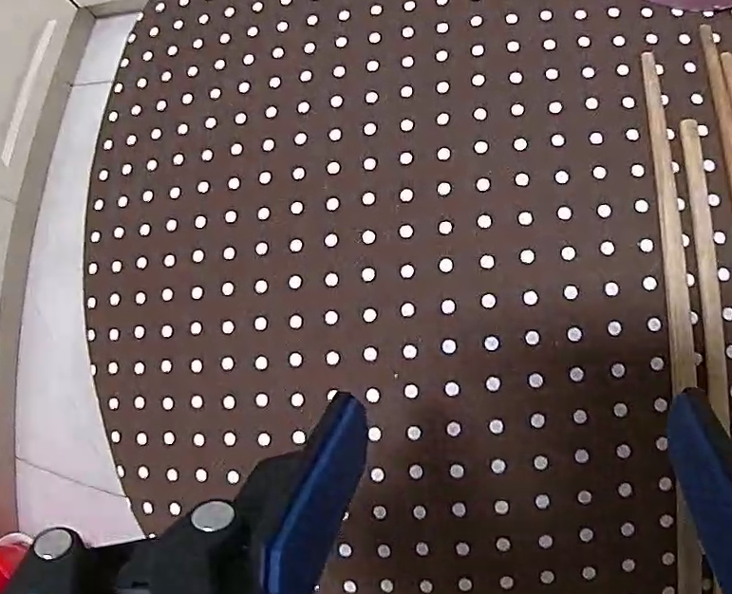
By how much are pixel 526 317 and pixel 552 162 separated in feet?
0.153

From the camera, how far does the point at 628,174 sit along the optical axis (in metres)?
0.156

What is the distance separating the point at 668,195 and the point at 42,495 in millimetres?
1220

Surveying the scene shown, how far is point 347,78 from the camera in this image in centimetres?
18.3

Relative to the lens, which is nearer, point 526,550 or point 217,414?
point 526,550

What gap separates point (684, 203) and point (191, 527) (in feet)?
0.499

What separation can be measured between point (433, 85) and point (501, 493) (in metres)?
0.124

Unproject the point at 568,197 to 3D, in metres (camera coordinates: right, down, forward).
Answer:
(0.058, -0.029, 0.159)

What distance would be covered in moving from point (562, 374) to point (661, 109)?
0.283 feet

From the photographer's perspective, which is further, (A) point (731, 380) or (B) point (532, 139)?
(B) point (532, 139)

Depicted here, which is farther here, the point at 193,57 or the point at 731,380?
the point at 193,57

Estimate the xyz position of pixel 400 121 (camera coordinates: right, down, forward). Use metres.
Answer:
(0.009, -0.054, 0.176)

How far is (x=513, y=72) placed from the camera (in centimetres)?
16.9

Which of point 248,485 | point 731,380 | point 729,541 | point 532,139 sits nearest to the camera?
point 729,541

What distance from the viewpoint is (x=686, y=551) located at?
135 millimetres

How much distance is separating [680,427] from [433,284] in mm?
82

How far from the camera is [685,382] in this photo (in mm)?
140

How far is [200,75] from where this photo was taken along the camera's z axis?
7.78 inches

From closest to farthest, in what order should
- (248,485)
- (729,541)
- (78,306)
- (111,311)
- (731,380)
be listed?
(729,541) → (248,485) → (731,380) → (111,311) → (78,306)

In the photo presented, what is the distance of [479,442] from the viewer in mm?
156

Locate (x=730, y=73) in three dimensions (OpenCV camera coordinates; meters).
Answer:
(0.112, -0.071, 0.149)

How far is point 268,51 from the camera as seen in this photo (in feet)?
0.631

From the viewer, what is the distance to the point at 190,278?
186 mm
